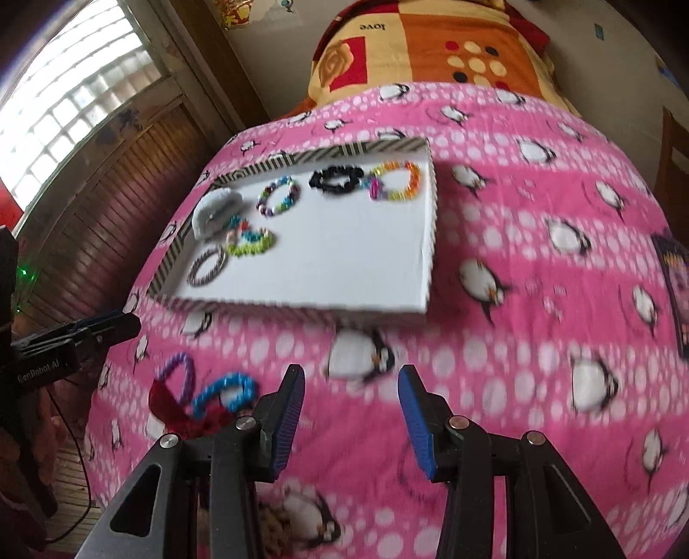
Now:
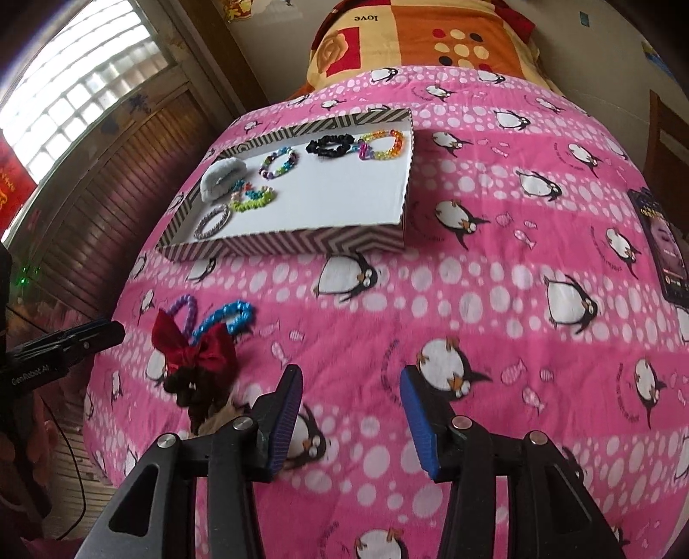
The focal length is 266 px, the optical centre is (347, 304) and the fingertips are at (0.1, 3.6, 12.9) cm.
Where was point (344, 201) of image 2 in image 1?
[354, 259]
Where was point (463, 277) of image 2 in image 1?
[489, 361]
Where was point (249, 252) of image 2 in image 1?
[248, 313]
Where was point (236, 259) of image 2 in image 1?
[234, 319]
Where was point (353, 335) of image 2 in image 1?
[368, 426]
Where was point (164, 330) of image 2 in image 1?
[159, 400]
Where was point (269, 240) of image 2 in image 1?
[270, 310]
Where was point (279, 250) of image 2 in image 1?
[282, 316]
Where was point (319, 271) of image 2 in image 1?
[328, 347]
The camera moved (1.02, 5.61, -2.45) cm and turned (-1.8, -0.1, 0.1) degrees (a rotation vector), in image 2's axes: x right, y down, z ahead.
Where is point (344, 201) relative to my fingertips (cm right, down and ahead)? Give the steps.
Match in image 1: (354, 259)
Lens distortion: too large to triangulate
Depth by eye ~ 26.4 cm
Right of the camera ~ -0.3 cm
Down from the camera ~ -10.8 cm
Offset = (right, down, depth) - fingertips = (-0.3, -10.8, 26.4) - (0.1, 3.6, 12.9) = (-0.4, -14.4, 13.5) cm
Between the fingers? no
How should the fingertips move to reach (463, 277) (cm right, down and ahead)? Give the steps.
Match in image 1: (489, 361)
Lens distortion: too large to triangulate
Depth by eye ~ 19.1 cm
Right of the camera ~ 9.0 cm
Down from the camera ~ -2.1 cm
Offset = (right, down, depth) - fingertips = (9.0, -2.1, 19.1) - (0.1, 3.6, 12.9) = (8.9, -5.7, 6.2) cm
Between the fingers? no
